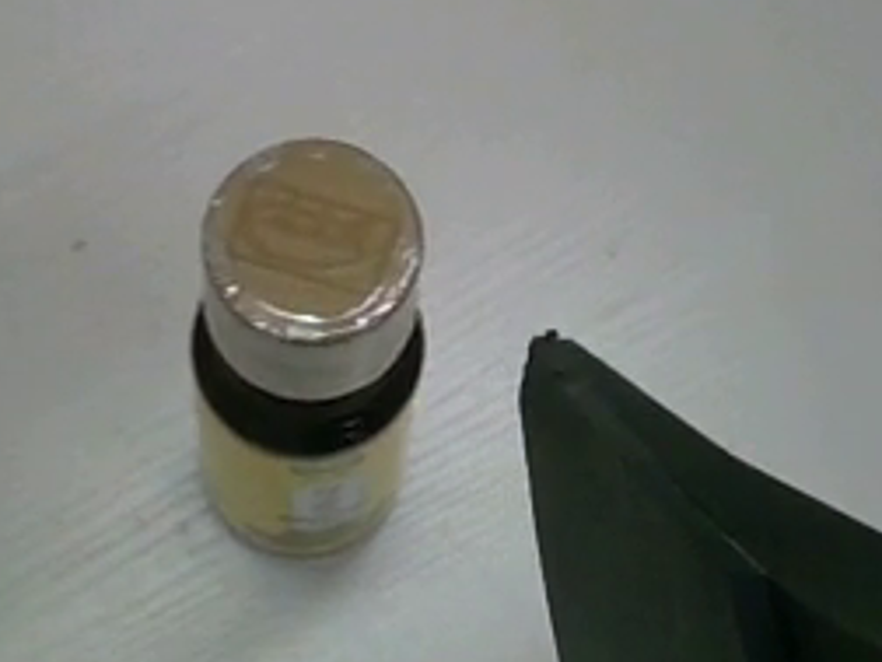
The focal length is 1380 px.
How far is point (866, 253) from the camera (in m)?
0.33
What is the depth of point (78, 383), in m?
0.32
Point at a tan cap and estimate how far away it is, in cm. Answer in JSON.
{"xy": [306, 225], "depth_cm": 17.3}
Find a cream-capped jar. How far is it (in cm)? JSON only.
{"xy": [306, 327], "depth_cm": 16.9}
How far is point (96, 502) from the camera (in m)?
0.31
